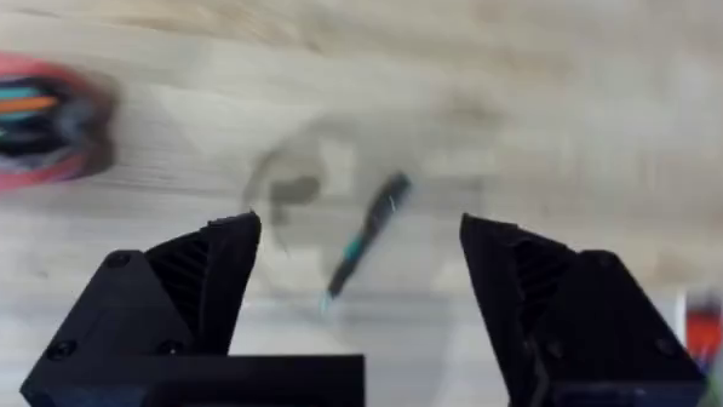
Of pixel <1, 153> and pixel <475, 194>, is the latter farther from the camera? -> Yes.
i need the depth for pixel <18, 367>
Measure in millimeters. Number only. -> 379
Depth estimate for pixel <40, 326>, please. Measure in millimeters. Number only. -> 377
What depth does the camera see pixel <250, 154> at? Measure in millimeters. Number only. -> 386
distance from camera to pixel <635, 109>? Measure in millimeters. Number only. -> 435
